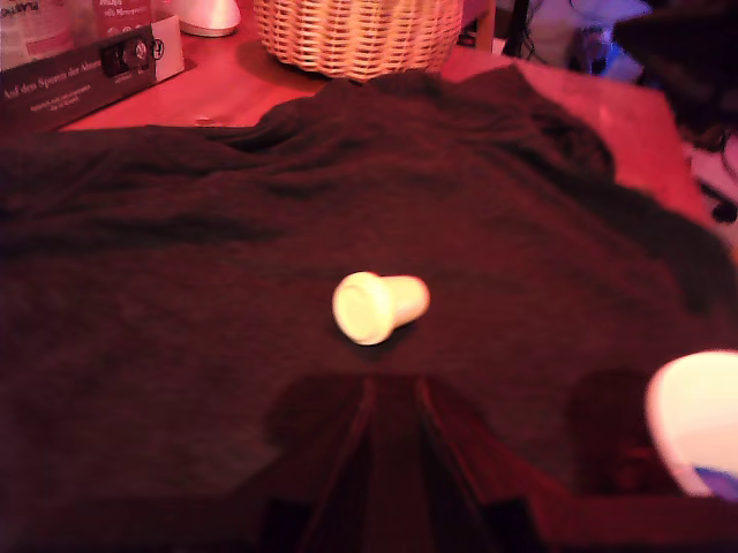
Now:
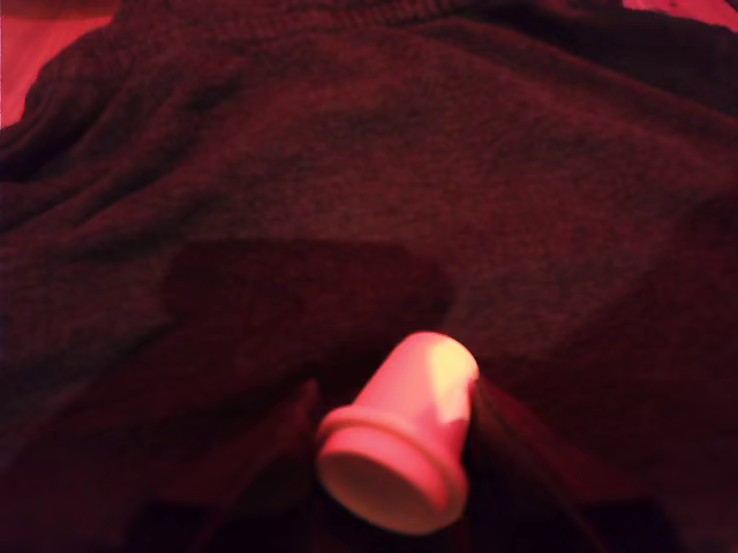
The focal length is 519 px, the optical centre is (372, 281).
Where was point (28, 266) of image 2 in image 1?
[244, 182]
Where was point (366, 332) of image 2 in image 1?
[380, 267]
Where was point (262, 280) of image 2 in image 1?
[340, 229]
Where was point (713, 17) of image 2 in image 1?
[684, 206]
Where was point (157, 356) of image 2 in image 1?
[281, 241]
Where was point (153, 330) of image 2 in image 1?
[284, 230]
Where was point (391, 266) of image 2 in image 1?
[405, 246]
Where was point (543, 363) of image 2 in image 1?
[460, 310]
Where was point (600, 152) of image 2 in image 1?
[544, 237]
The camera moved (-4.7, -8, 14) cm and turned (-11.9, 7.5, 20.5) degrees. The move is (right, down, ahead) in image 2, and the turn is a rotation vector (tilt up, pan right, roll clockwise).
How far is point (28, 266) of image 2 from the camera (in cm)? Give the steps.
Same point in image 1: (244, 182)
Lens distortion: small
With the camera's turn undone = (244, 182) rotated by (11.9, -7.5, -20.5) degrees = (111, 130)
Shift in y = 130 - 266 = -136 px
Pixels from centre = 130 - 281 = -151 px
Depth = (focal length · move down - pixels from centre · move ahead) / shift = (519 · (-8) - (-151) · 14) / (-136) = (-4152 - (-2114)) / (-136) = -2038 / (-136) = 15.0 cm
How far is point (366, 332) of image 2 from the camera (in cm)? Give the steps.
Same point in image 1: (380, 267)
Lens distortion: small
With the camera's turn undone = (380, 267) rotated by (11.9, -7.5, -20.5) degrees = (287, 169)
Shift in y = 169 - 332 = -163 px
Pixels from centre = 169 - 281 = -112 px
Depth = (focal length · move down - pixels from centre · move ahead) / shift = (519 · (-8) - (-112) · 14) / (-163) = (-4152 - (-1568)) / (-163) = -2584 / (-163) = 15.9 cm
